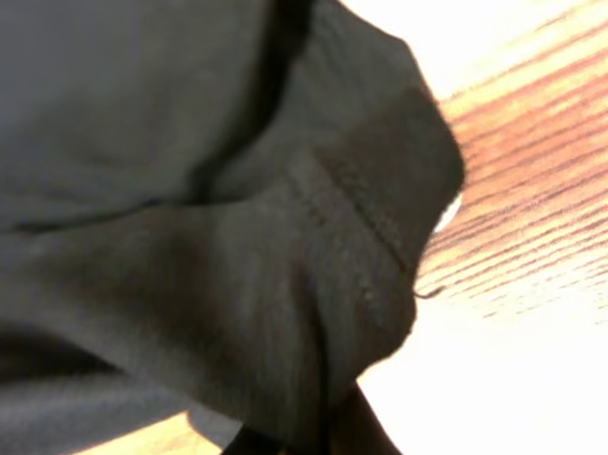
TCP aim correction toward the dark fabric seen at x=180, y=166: Left: 6.2 centimetres, up: 1.4 centimetres.
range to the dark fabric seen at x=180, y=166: 19.6 centimetres.
